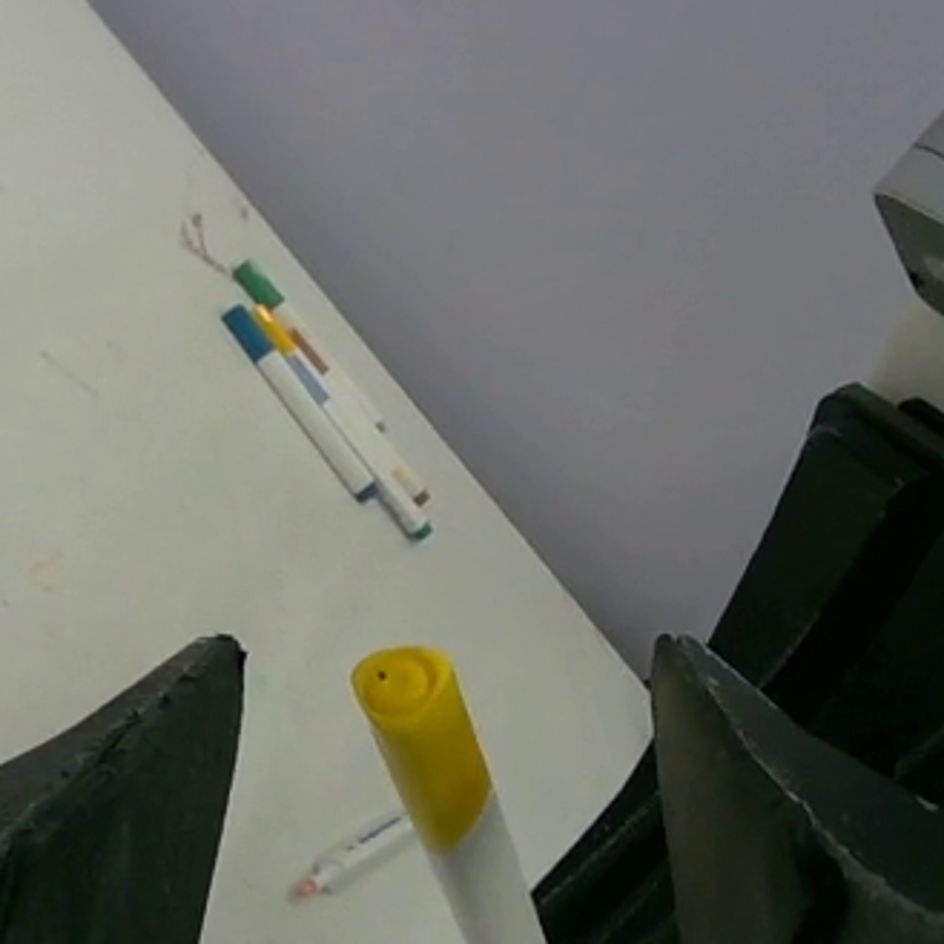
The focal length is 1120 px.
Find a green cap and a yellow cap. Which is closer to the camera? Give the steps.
Green cap: pixel (253, 279), depth ≈ 61.6 cm
Yellow cap: pixel (406, 687), depth ≈ 13.5 cm
Depths: 13.5 < 61.6
Closer to the camera: yellow cap
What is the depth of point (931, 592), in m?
0.189
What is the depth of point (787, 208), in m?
0.693
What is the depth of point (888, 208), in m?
0.176
